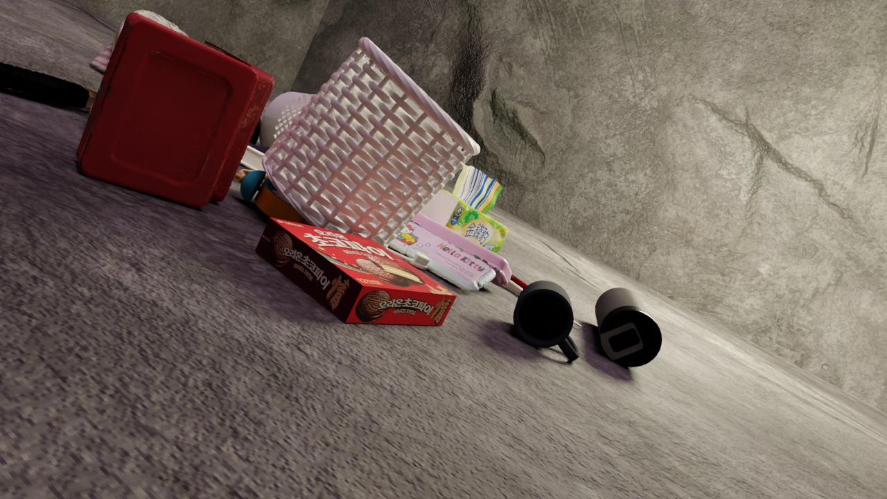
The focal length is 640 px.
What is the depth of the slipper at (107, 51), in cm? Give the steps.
Edge pixels: (89, 65), (176, 25)
Real size parallel to the image plane ~ 12.3 cm
Apparent size = sqrt((176 - 89)**2 + (65 - 25)**2) = 96 px
Distance = focal length * real size / apparent size = 640 * 12.3 / 96 = 82.0 cm
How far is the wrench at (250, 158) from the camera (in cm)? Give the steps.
Edge pixels: (251, 146), (251, 169)
Real size parallel to the image plane ~ 3.1 cm
Apparent size = 169 - 146 = 23 px
Distance = focal length * real size / apparent size = 640 * 3.1 / 23 = 86.3 cm
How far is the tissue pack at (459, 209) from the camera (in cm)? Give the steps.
Edge pixels: (431, 199), (505, 240)
Real size parallel to the image plane ~ 15.5 cm
Apparent size = sqrt((505 - 431)**2 + (240 - 199)**2) = 85 px
Distance = focal length * real size / apparent size = 640 * 15.5 / 85 = 116.7 cm
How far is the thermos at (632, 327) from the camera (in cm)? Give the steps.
Edge pixels: (625, 288), (625, 367)
Real size parallel to the image plane ~ 12.5 cm
Apparent size = 367 - 288 = 79 px
Distance = focal length * real size / apparent size = 640 * 12.5 / 79 = 101.3 cm
